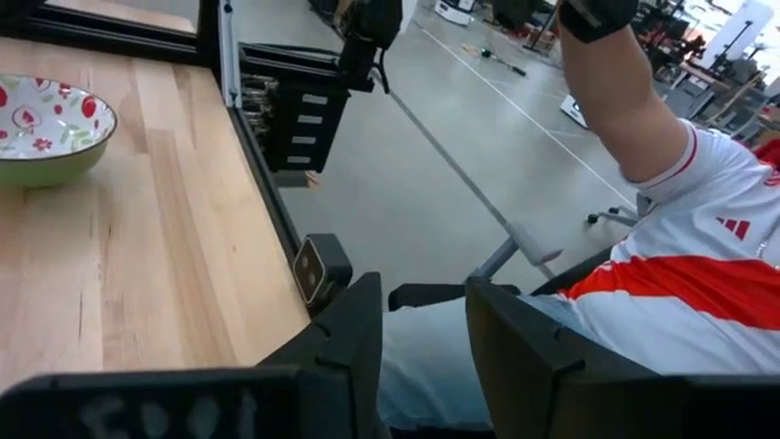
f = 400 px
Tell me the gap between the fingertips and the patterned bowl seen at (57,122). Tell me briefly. Approximately 0.402 meters.
